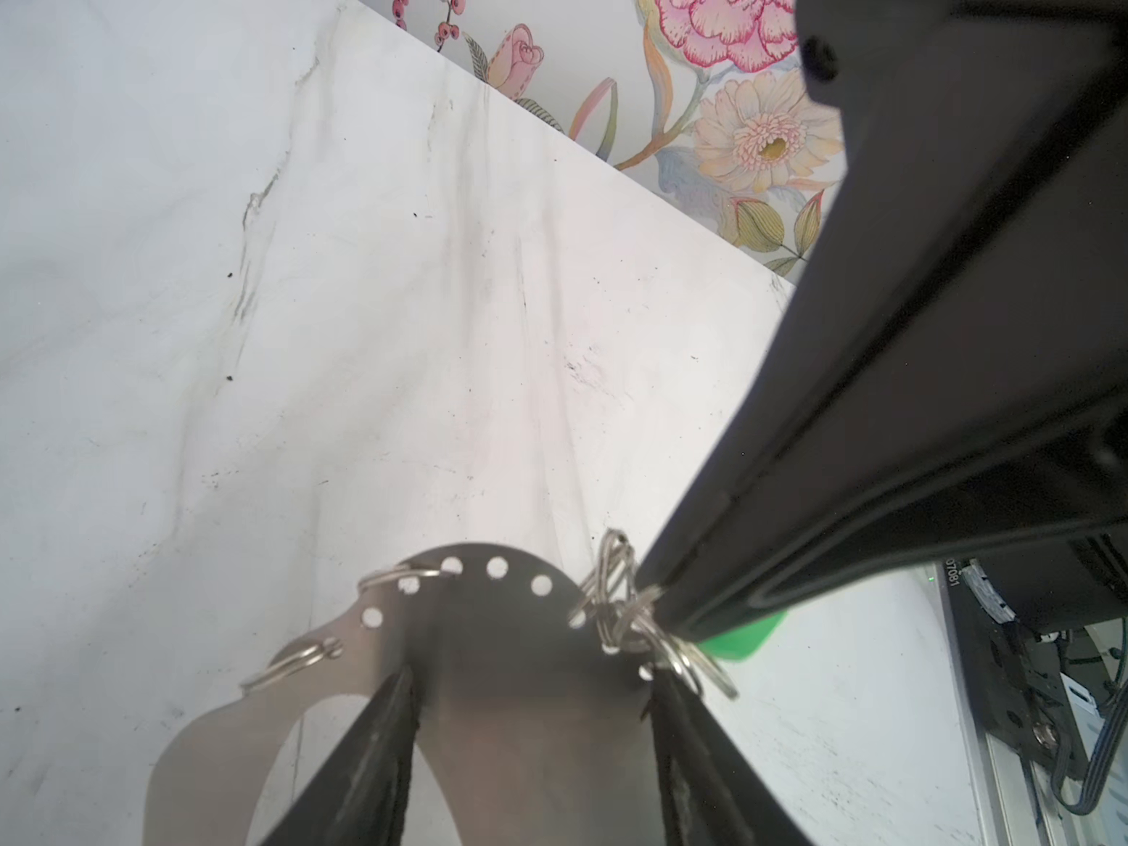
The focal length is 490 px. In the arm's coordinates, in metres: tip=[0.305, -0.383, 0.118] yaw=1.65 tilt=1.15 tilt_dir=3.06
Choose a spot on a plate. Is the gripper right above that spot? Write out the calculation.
Plate: pixel (502, 641)
Spot straight below the gripper: (512, 715)
Gap right in the picture ≈ -0.004 m
Gap up in the picture ≈ 0.012 m
Picture right, in the arm's axes = (cos(yaw), sin(yaw)) = (cos(1.65), sin(1.65)) = (-0.079, 0.997)
Picture up, in the arm's axes = (-sin(yaw), cos(yaw)) = (-0.997, -0.079)
Move = gap right × picture right + gap up × picture up = -0.004 × (-0.079, 0.997) + 0.012 × (-0.997, -0.079) = (-0.012, -0.005) m
New position = tip + move = (0.305, -0.383) + (-0.012, -0.005) = (0.293, -0.388) m
Length of the move = √((-0.012)² + (-0.005)²) = 0.013 m
Lined up (within 0.02 m)? 0.013 < 0.02, so yes
